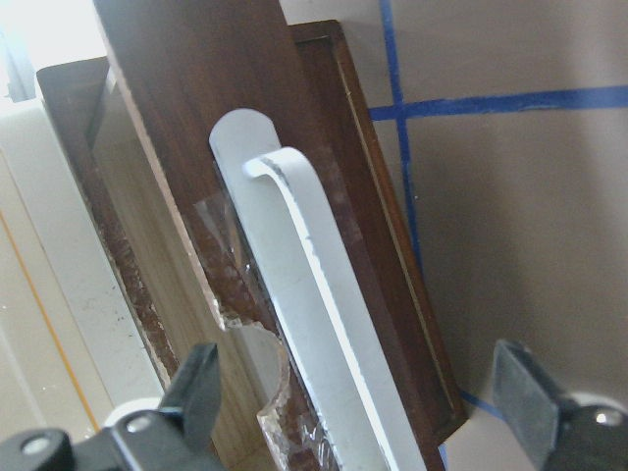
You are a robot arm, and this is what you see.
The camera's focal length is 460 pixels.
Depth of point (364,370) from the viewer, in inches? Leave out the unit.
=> 6.8
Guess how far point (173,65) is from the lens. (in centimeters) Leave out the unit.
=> 17.7
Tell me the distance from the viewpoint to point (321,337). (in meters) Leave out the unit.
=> 0.193
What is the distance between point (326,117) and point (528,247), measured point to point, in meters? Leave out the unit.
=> 0.162
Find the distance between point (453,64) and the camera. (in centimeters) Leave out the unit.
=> 27.3
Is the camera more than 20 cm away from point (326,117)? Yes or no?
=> Yes.
